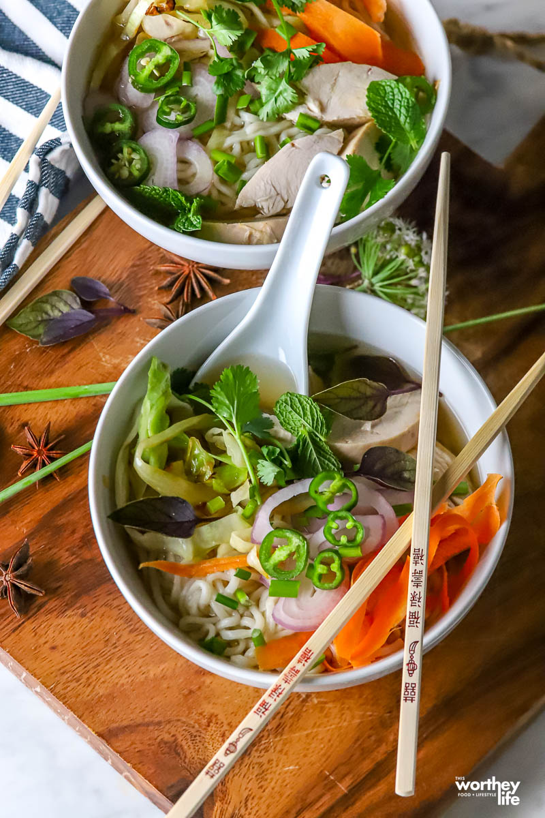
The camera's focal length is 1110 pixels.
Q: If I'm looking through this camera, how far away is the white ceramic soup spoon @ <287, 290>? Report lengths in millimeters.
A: 434 mm
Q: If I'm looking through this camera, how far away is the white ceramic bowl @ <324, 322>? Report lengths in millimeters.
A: 447 mm
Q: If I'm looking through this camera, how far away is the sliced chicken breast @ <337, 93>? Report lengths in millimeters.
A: 450 mm
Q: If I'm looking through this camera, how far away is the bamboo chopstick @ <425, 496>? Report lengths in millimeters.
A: 387 mm
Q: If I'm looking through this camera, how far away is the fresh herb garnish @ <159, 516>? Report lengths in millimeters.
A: 405 mm
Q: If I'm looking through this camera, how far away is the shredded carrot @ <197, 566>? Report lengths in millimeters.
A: 415 mm
